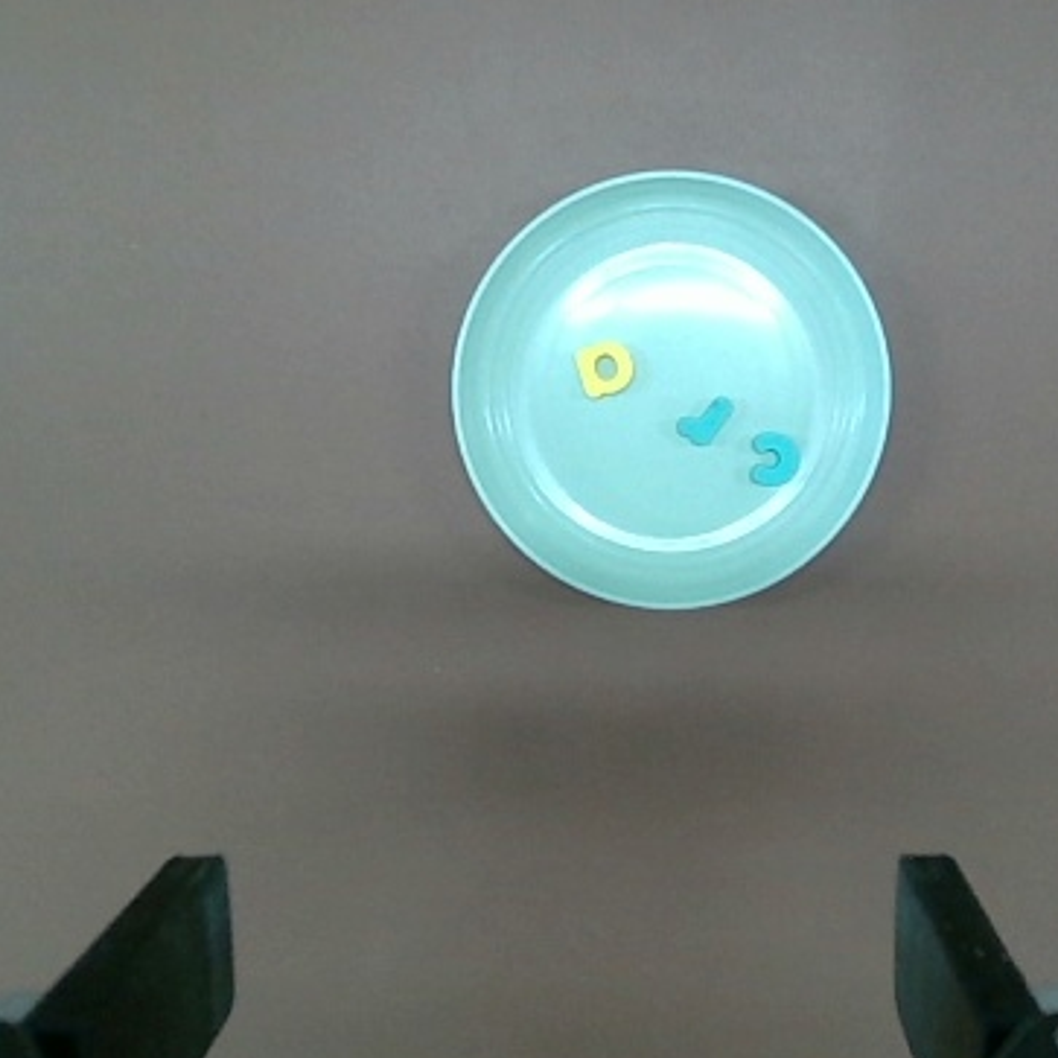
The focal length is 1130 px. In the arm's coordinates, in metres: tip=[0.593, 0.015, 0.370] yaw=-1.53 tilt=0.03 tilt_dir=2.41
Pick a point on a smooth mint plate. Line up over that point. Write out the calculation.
Smooth mint plate: pixel (671, 354)
Going straight down, the gripper lands at: (636, 497)
Gap right in the image ≈ 0.019 m
Gap up in the image ≈ 0.066 m
Image right, in the arm's axes = (cos(yaw), sin(yaw)) = (cos(-1.53), sin(-1.53)) = (0.041, -0.999)
Image up, in the arm's axes = (-sin(yaw), cos(yaw)) = (0.999, 0.041)
Move = gap right * image right + gap up * image up = 0.019 * (0.041, -0.999) + 0.066 * (0.999, 0.041) = (0.067, -0.016) m
Goal = tip + move = (0.593, 0.015) + (0.067, -0.016) = (0.660, -0.001) m
Distance to move = sqrt(0.067^2 + (-0.016)^2) = 0.069 m
Lined up before moving (within 0.02 m)? 0.069 >= 0.02, so no
